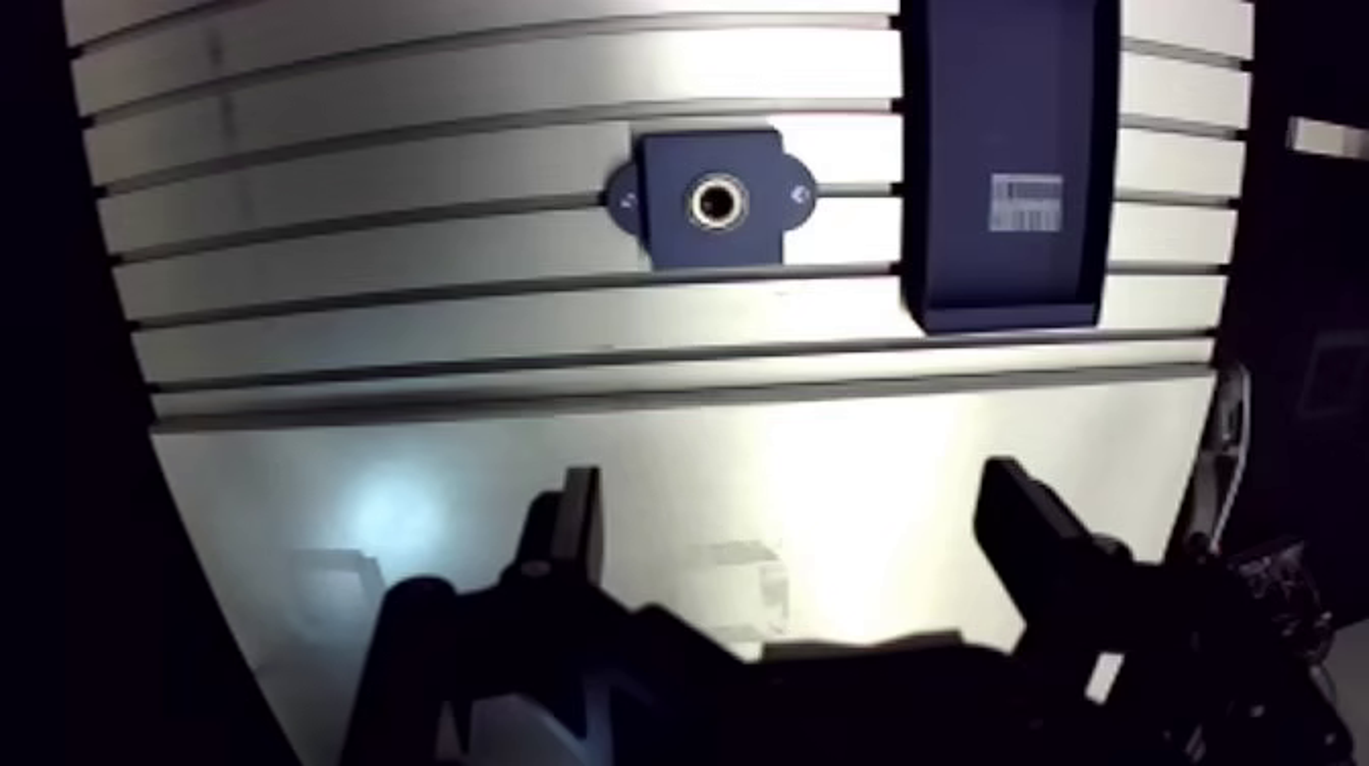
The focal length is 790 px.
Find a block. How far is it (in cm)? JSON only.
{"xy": [673, 233], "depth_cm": 42.3}
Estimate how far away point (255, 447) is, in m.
0.493
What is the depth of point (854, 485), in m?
0.516
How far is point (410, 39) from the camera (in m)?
0.393
